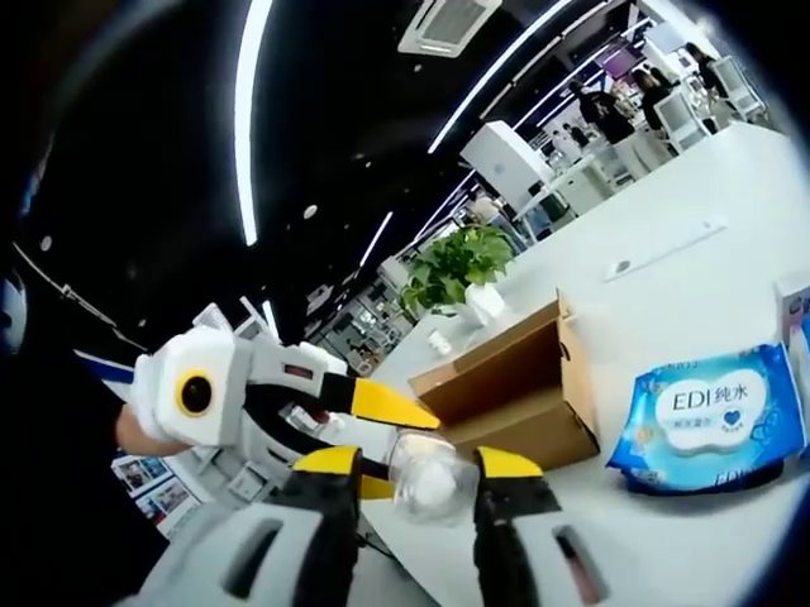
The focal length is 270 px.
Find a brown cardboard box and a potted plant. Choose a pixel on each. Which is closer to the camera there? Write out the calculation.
Brown cardboard box: at (515, 395), depth ≈ 39.2 cm
Potted plant: at (453, 272), depth ≈ 71.8 cm
Depths: 39.2 < 71.8
Closer: brown cardboard box
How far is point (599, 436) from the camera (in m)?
0.213
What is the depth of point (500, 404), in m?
0.412
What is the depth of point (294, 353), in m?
0.154
